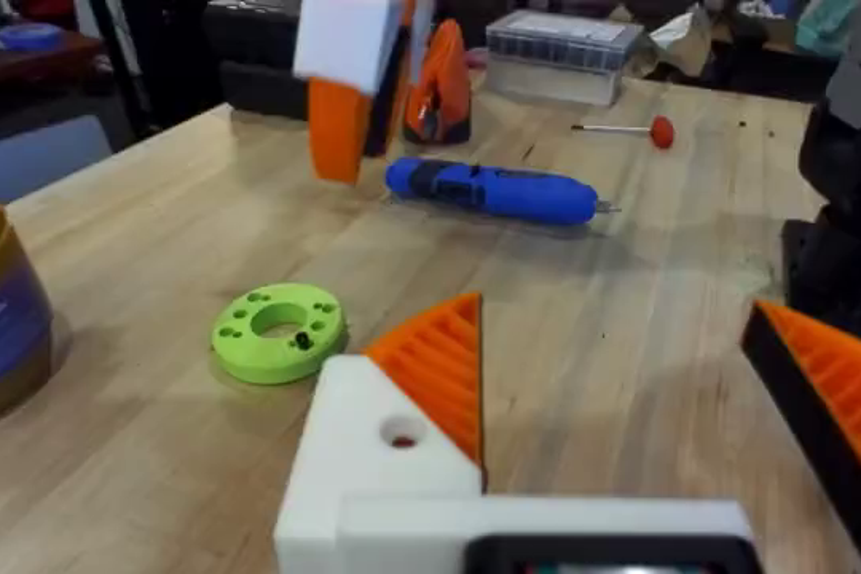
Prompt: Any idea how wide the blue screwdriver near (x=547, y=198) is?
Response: Best guess: 4.1 cm.

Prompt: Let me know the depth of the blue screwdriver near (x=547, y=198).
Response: 52.5 cm from the camera.

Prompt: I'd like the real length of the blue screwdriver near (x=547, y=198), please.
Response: I'd guess 22.7 cm.

